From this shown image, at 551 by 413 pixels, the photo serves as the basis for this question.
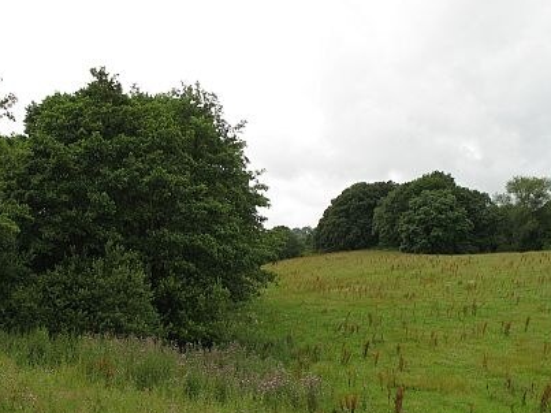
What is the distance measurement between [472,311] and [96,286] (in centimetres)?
1726

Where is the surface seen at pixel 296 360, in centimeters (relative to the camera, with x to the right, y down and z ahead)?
(59, 444, 1723)

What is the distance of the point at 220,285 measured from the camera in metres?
17.8

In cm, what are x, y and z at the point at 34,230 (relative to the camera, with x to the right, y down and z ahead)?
(-637, 64, 1575)

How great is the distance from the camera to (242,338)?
62.9 feet

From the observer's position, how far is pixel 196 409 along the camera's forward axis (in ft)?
29.6

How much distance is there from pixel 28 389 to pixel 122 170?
8.31 meters

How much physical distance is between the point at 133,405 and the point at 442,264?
3534 centimetres

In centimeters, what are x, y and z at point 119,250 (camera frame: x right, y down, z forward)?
(-410, 117, 1570)

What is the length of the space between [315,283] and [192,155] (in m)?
16.6

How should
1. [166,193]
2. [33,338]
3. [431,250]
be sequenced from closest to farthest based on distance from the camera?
[33,338], [166,193], [431,250]

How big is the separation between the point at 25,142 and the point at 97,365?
7.44m

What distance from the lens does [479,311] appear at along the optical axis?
2615 cm

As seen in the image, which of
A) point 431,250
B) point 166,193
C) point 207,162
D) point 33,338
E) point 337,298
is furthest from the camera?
point 431,250

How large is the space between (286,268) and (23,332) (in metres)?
36.0

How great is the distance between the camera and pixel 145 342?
13.0 m

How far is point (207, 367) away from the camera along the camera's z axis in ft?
40.1

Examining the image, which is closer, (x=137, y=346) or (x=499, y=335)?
(x=137, y=346)

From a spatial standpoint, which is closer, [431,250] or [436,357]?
[436,357]

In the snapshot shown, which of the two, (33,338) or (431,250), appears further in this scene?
(431,250)

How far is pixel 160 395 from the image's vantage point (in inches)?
382

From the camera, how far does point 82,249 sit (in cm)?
1595

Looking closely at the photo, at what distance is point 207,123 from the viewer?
21.0m
